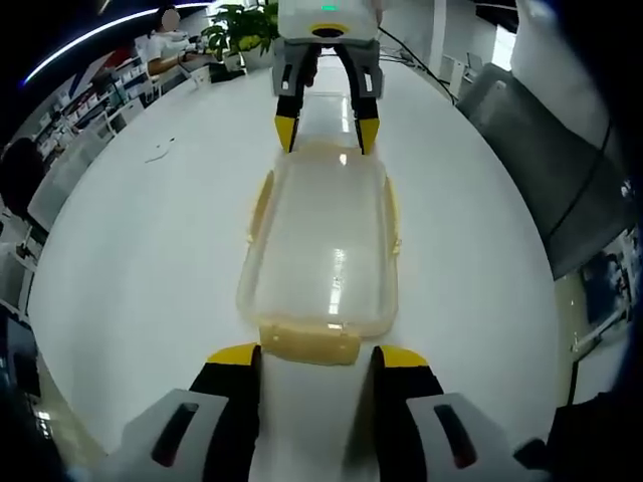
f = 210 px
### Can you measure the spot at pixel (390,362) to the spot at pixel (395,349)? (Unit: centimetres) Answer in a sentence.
The distance from the spot at pixel (390,362) to the spot at pixel (395,349) is 1.3 cm.

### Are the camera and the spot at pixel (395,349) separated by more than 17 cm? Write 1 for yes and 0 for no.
0

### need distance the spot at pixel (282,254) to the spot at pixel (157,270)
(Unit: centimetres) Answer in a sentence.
The estimated distance from the spot at pixel (157,270) to the spot at pixel (282,254) is 13.1 cm.

